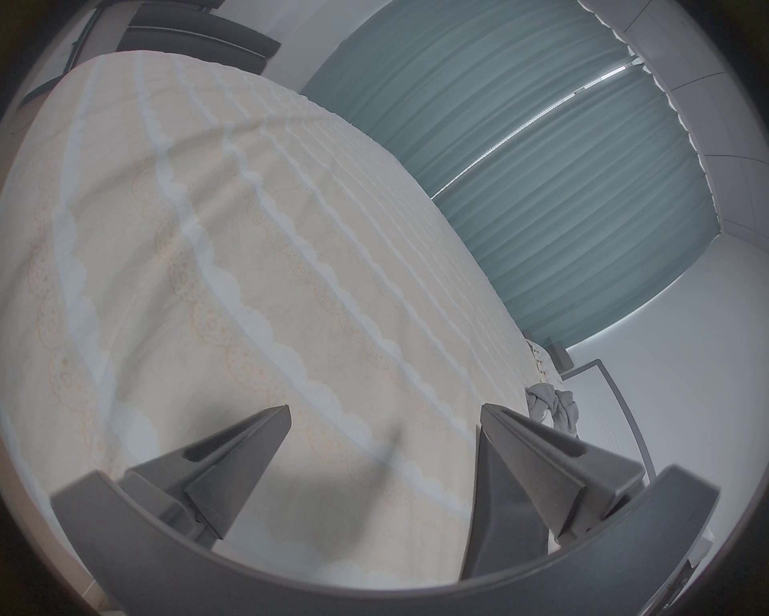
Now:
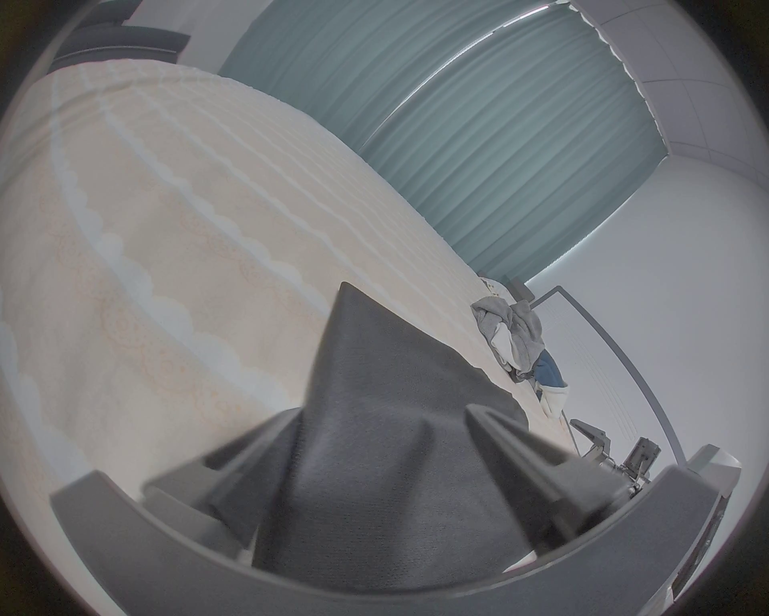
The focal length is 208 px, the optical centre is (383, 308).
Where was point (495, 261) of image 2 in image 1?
[542, 323]
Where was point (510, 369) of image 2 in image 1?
hidden
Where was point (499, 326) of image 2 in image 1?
[545, 413]
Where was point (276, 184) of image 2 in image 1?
[430, 313]
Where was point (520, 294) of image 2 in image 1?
[560, 361]
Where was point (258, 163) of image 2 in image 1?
[412, 283]
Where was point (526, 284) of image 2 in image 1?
[568, 350]
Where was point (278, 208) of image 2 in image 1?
[441, 351]
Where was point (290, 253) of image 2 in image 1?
[457, 404]
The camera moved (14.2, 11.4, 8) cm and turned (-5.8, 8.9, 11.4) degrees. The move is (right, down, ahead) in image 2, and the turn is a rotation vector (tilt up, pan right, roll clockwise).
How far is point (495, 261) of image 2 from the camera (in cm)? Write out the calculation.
Same point in image 1: (542, 323)
Lens distortion: too large to triangulate
Estimated depth ≈ 158.7 cm
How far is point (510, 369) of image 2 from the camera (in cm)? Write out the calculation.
Same point in image 1: hidden, so can't triangulate
Estimated depth ≈ 43.1 cm
